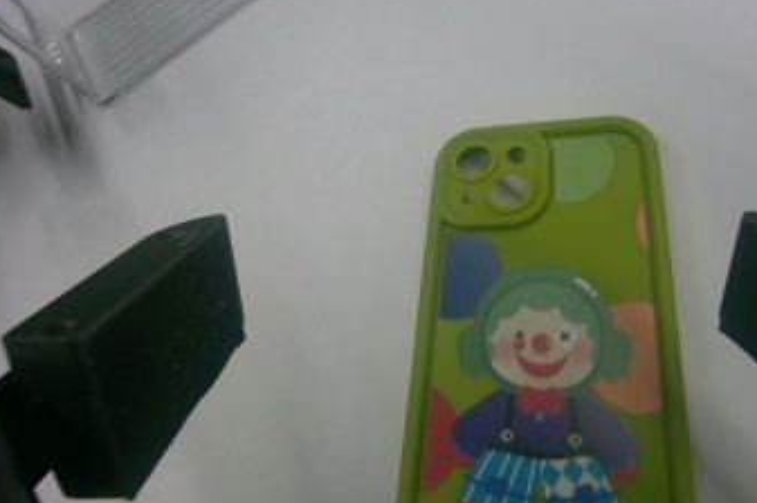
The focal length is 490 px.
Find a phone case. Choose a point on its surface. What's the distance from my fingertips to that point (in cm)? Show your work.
Where the fingertips would meet: pixel (484, 268), depth ≈ 11.2 cm
Phone case: pixel (546, 425), depth ≈ 13.2 cm
Forward = object depth - fingertip depth = 13.2 - 11.2 = 2.0 cm
Right of the fingertips ≈ 1.8 cm
Down from the fingertips ≈ 4.4 cm
Total distance = √(forward² + right² + down²) = √(2.0² + 1.8² + 4.4²) = 5.2 cm
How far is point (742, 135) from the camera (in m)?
0.164
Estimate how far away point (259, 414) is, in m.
0.167
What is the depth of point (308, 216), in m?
0.198
